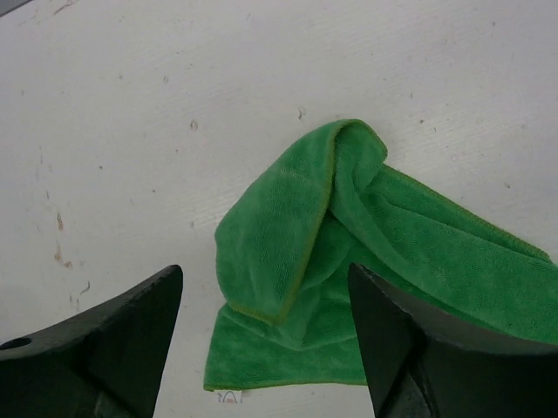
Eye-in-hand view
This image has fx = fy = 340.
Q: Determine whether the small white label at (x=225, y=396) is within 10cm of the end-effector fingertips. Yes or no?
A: No.
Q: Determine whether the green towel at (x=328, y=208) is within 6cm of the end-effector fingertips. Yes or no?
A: No.
